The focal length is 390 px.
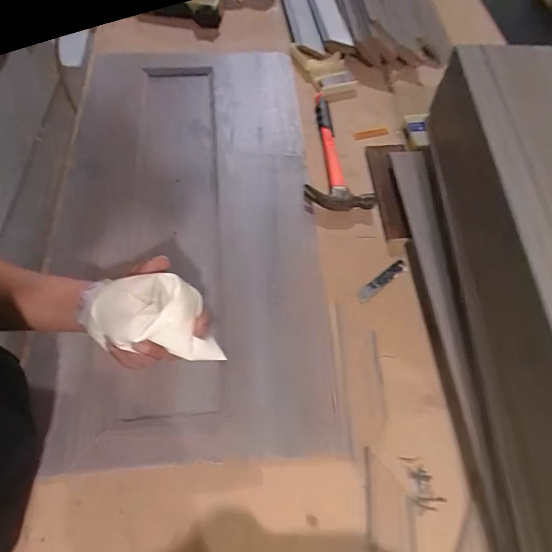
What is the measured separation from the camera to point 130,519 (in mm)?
397

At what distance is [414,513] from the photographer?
0.410m

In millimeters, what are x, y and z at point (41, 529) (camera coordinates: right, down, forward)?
(-234, 253, 386)

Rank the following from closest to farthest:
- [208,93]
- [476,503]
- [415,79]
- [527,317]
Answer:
[476,503] < [527,317] < [208,93] < [415,79]

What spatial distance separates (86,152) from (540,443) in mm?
756

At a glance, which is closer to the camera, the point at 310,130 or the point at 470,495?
the point at 470,495

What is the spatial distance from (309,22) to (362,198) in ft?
1.162

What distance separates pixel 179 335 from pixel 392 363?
0.926 ft

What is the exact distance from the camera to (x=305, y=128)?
667mm

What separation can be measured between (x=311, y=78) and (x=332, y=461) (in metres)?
0.626

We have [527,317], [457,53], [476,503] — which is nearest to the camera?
[476,503]

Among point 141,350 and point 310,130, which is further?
point 310,130

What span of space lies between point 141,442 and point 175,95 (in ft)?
1.787

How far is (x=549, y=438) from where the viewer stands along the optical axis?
470 mm

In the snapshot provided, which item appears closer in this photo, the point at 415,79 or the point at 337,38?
the point at 337,38

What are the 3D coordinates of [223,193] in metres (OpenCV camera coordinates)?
(-0.080, -0.124, 0.590)

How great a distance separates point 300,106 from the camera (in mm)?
686

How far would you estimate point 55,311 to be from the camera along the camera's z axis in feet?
1.268

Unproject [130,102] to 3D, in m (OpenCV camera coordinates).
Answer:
(-0.247, -0.296, 0.662)

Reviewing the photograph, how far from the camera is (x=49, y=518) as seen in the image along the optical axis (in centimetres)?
39.2

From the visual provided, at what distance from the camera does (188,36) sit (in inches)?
28.68

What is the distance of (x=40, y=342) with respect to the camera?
0.466m

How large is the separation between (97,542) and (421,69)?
86.5 centimetres
